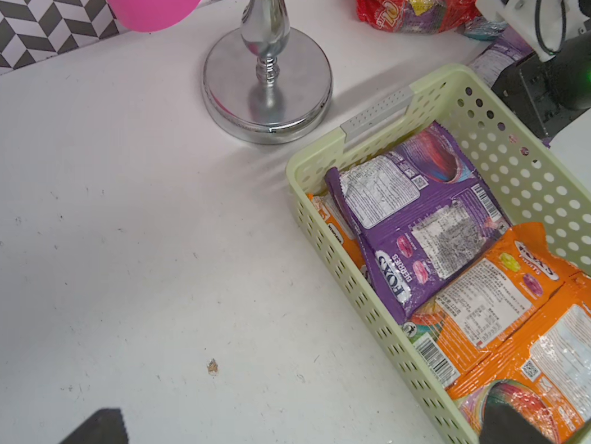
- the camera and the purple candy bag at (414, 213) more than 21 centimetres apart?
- Yes.
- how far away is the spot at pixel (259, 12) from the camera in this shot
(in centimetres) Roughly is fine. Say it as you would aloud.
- Thirty-two centimetres.
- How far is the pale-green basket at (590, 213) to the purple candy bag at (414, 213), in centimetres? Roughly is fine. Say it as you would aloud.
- Fourteen centimetres.
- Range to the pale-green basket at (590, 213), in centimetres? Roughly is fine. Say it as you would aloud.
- Thirty-two centimetres.
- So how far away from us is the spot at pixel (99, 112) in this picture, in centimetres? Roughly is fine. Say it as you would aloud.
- Forty-one centimetres.
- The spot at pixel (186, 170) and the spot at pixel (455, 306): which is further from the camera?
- The spot at pixel (186, 170).
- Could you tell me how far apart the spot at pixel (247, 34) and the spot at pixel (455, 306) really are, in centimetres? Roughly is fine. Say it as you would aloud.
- Twenty-eight centimetres.
